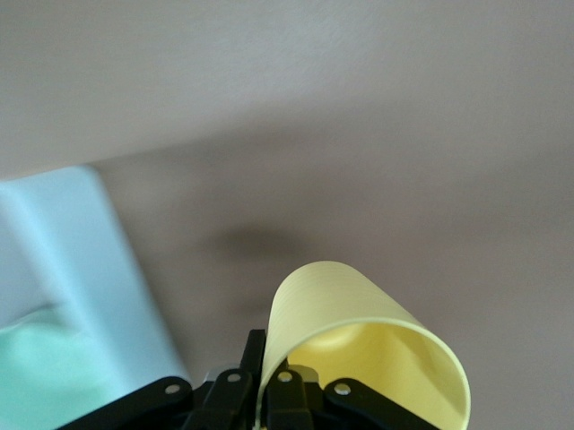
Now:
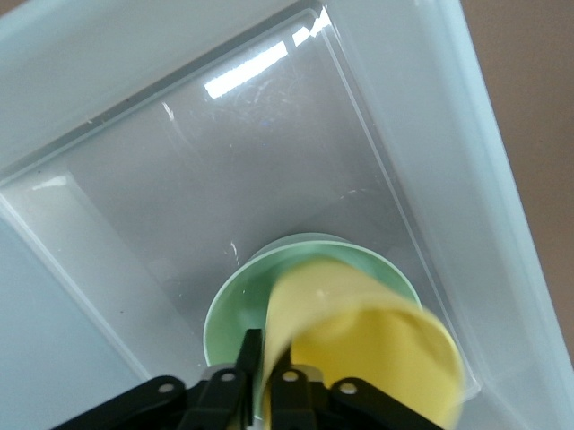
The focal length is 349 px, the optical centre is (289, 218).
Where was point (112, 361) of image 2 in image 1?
out of view
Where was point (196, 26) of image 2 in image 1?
out of view
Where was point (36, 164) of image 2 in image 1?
out of view
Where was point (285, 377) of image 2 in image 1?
on the gripper
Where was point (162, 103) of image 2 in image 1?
out of view
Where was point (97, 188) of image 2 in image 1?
out of view
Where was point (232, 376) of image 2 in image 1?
on the gripper
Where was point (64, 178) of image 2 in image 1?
out of view
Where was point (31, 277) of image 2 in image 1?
out of view
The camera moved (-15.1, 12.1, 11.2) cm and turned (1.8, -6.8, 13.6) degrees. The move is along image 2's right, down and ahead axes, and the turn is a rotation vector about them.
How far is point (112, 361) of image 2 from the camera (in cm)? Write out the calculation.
Match in image 1: out of view, so can't triangulate
Depth ≈ 24.3 cm
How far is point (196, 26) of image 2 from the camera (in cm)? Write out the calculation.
Match in image 1: out of view, so can't triangulate
Depth ≈ 17.9 cm
